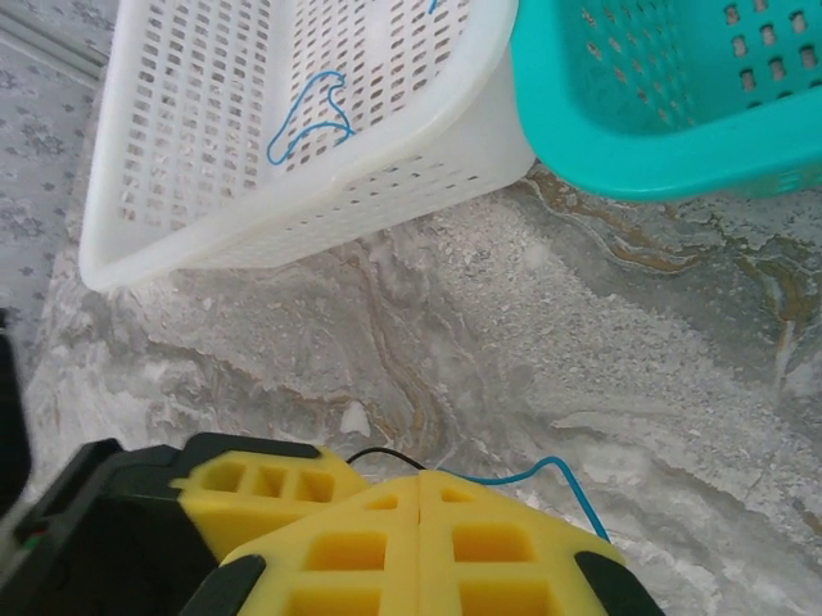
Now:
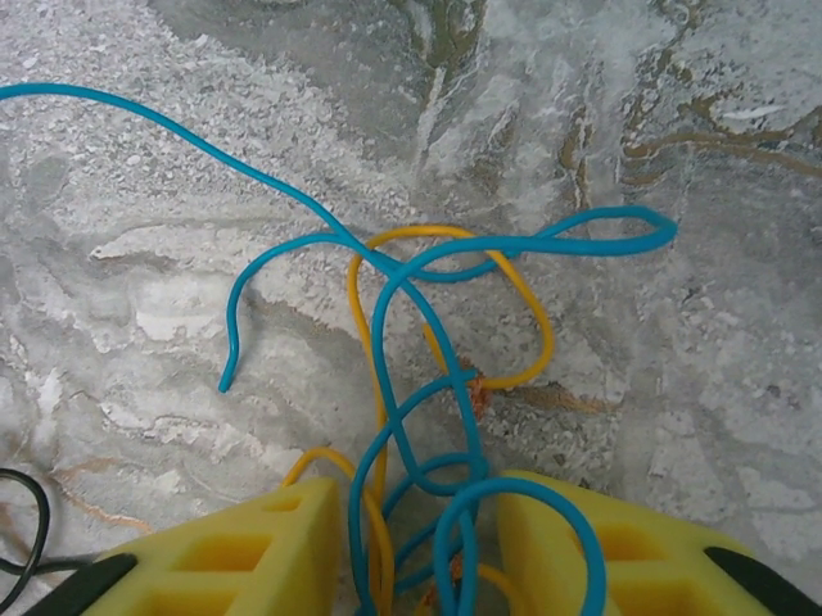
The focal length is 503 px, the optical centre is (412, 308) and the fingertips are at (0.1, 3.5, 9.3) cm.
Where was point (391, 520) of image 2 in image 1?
out of view
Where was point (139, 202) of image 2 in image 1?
[579, 395]
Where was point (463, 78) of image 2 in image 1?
[810, 329]
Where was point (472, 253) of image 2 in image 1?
out of view
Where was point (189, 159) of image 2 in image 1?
[610, 372]
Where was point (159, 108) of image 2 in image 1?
[587, 338]
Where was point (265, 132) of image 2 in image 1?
[660, 358]
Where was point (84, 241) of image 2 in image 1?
[546, 416]
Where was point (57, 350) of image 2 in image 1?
[534, 479]
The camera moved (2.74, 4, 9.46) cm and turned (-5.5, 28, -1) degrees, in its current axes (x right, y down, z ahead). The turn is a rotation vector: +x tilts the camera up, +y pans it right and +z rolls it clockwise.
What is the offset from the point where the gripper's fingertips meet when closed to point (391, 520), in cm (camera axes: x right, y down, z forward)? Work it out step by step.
Same point in image 1: out of view, so can't triangulate
Depth ≈ 9.8 cm
Right of the camera = (x - centre x) × depth / focal length = (391 - 412) × 9.8 / 503 = -0.4 cm
Down from the camera = (y - centre y) × depth / focal length = (520 - 308) × 9.8 / 503 = 4.1 cm
From the fingertips = (right, down, depth) - fingertips = (-0.4, 4.1, 9.8) - (0.1, 3.5, 9.3) = (-0.5, 0.6, 0.5) cm
Would the fingertips close on that exact spot? yes
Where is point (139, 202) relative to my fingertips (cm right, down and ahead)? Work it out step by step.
Same point in image 1: (579, 395)
Lens distortion: small
Without the rotation = (579, 395) rotated by (5.5, -28, 1) degrees = (325, 343)
Shift in x = 325 - 139 = 186 px
Pixels from centre = 325 - 412 = -87 px
Depth = (focal length × move right - pixels from centre × move ahead) / shift = (503 × 2.74 - (-87) × 9.46) / 186 = (1378.22 - (-823.02)) / 186 = 2201.24 / 186 = 11.8 cm
Right of the camera = (x - centre x) × depth / focal length = (139 - 412) × 11.8 / 503 = -6.4 cm
Down from the camera = (y - centre y) × depth / focal length = (202 - 308) × 11.8 / 503 = -2.5 cm
From the fingertips = (right, down, depth) - fingertips = (-6.4, -2.5, 11.8) - (0.1, 3.5, 9.3) = (-6.5, -6.0, 2.5) cm
Would the fingertips close on that exact spot? no
